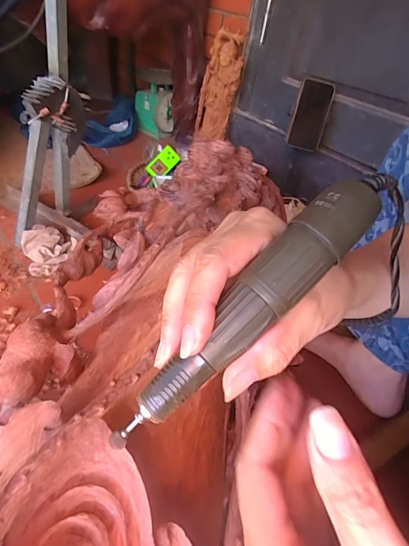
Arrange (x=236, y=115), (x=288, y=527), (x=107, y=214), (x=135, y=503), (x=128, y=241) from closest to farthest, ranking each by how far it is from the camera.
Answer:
1. (x=288, y=527)
2. (x=135, y=503)
3. (x=128, y=241)
4. (x=107, y=214)
5. (x=236, y=115)

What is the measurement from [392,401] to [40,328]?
1.646ft

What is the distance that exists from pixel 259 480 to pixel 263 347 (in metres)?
0.057

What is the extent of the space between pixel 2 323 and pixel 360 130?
84.9 centimetres

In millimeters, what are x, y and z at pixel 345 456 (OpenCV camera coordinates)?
(51, 66, 147)

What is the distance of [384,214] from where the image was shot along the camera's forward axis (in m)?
0.521

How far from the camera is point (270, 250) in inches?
6.82

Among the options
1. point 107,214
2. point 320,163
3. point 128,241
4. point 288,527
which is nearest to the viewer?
point 288,527

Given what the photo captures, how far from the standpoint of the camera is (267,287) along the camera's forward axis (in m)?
0.163

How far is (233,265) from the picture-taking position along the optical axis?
0.558ft

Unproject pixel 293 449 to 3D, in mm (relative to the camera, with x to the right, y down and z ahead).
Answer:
(44, 89, 202)

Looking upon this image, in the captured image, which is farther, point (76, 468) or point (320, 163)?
point (320, 163)

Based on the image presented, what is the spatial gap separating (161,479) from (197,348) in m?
0.114

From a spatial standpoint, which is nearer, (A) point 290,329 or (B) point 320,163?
(A) point 290,329

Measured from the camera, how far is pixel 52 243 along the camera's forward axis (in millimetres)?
690

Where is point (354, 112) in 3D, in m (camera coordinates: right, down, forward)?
(0.339, -0.368, 0.816)

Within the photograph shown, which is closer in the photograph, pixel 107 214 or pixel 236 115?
pixel 107 214

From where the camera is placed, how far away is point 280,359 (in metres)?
0.169

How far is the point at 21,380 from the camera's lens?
26.7 cm

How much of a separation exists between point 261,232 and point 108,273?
0.576 metres

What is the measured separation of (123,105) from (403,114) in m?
0.792

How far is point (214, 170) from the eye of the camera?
0.474m

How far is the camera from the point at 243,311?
0.164 metres
